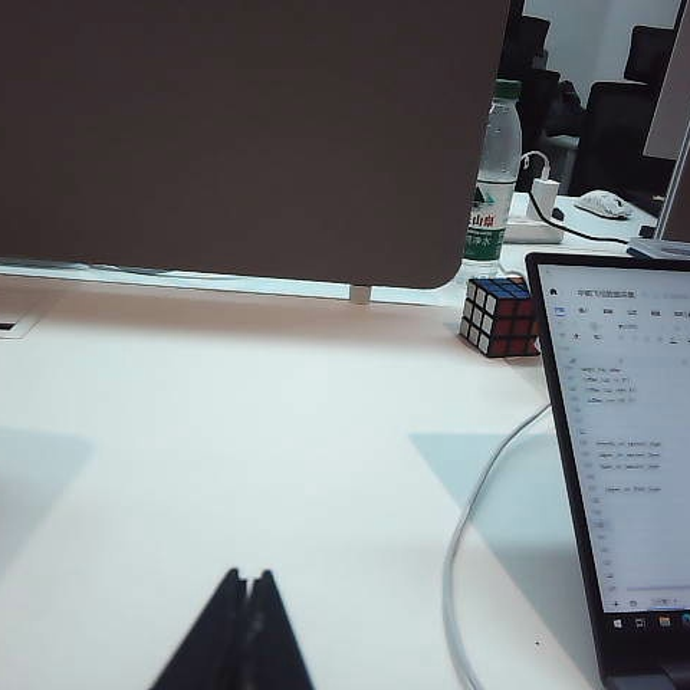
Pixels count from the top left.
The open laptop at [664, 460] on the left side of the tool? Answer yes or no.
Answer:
no
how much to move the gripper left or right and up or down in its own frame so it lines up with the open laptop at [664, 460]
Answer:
17.0 centimetres right; 12.7 centimetres down
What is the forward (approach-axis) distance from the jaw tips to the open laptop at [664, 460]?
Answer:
approx. 17.5 centimetres
